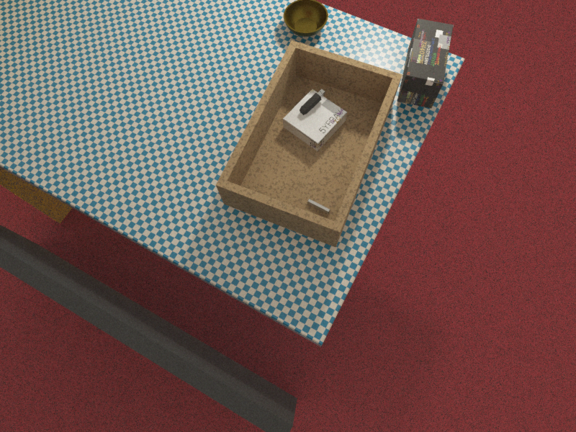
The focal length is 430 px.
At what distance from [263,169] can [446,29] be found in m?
0.404

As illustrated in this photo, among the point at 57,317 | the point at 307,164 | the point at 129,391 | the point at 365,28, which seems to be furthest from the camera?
the point at 57,317

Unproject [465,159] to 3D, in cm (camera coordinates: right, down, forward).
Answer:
(62.2, -19.8, 149.9)

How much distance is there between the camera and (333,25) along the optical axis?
33.50 inches

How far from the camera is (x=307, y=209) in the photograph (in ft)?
2.322

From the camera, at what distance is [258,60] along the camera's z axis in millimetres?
824

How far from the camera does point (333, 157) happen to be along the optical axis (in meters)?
0.741

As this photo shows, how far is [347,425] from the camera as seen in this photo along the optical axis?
1207mm

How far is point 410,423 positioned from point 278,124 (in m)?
0.939

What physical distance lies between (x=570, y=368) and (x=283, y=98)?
3.800 ft

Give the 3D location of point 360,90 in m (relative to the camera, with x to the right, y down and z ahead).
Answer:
(0.130, -0.226, 0.771)

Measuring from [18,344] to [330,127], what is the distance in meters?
1.201

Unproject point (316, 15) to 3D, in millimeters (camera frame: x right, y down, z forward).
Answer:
(56, -397, 848)

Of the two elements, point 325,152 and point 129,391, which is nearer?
point 325,152

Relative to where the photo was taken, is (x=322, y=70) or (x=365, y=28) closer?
(x=322, y=70)

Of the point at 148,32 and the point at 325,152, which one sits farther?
the point at 148,32

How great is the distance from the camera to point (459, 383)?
4.066ft

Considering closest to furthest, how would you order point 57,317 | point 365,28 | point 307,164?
1. point 307,164
2. point 365,28
3. point 57,317

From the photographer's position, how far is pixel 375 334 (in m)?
1.294

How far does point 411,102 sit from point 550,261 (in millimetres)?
917

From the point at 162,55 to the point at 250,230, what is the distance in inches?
16.00

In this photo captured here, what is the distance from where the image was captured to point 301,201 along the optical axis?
71.3cm

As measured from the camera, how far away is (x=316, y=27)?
0.846 metres
